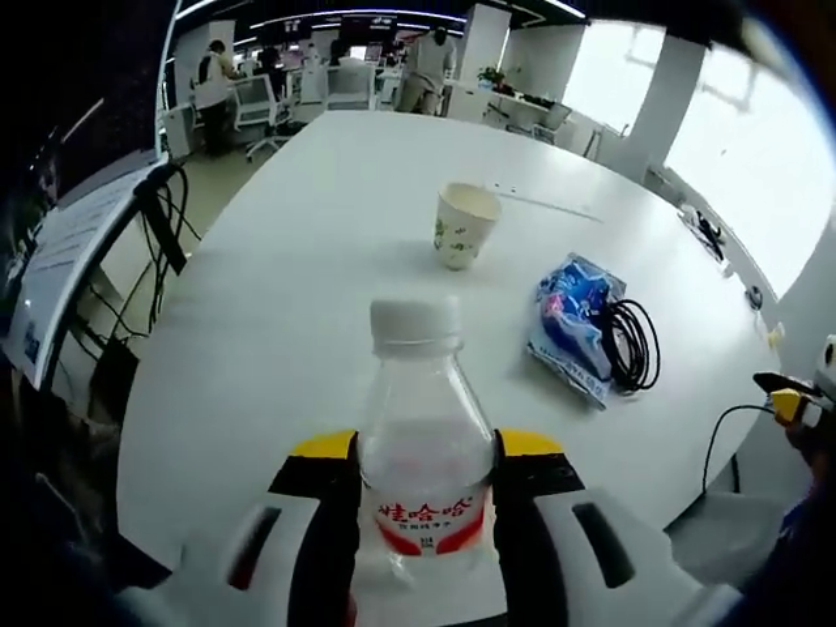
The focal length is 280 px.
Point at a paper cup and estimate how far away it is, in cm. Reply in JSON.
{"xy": [468, 214], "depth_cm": 25.2}
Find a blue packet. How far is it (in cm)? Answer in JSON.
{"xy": [564, 338], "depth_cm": 25.2}
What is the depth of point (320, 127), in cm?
62.3
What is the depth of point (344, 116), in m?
0.711
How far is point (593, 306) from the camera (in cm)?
27.9
